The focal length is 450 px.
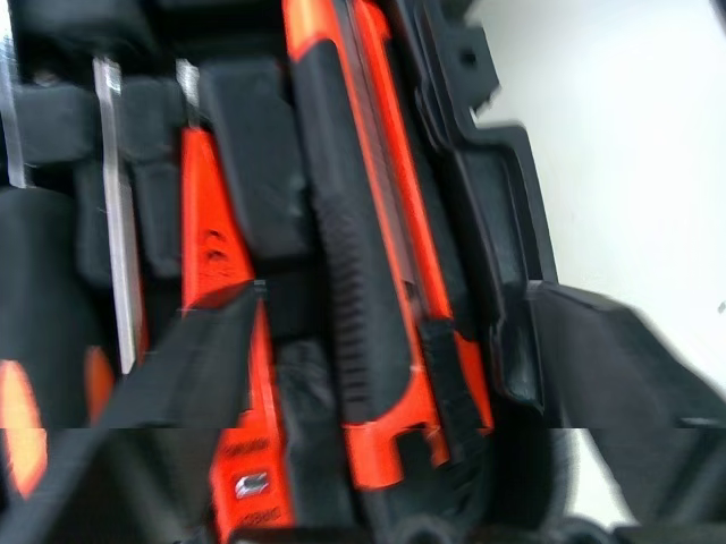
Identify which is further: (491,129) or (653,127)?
(653,127)

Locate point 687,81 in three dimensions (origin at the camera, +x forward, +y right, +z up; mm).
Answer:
(147, 109, 65)

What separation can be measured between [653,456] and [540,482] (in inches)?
1.63

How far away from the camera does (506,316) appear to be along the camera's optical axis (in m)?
0.106

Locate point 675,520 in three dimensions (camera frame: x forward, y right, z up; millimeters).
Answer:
(61, 43, -34)

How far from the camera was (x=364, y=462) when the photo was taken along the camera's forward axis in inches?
3.67

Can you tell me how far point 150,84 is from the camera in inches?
4.23

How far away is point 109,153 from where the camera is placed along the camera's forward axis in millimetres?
105

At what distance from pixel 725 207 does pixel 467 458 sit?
120mm

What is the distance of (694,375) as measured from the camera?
2.65 inches

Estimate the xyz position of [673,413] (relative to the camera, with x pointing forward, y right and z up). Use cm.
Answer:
(6.2, 4.3, -2.0)

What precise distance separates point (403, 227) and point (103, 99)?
7.9 cm

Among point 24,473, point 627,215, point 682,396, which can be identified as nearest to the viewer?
point 682,396

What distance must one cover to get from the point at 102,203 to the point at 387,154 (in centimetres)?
7.0

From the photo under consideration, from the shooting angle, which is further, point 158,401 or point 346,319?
point 346,319

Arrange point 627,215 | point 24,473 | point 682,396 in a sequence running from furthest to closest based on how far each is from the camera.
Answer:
point 627,215 > point 24,473 > point 682,396

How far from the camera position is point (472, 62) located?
111mm

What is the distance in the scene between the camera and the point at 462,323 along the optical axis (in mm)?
108

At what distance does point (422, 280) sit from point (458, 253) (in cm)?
1.3

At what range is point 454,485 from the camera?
9.7 centimetres

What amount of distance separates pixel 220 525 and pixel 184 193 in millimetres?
76

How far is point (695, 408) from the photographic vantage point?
0.062 meters

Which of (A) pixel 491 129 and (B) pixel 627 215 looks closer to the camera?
(A) pixel 491 129
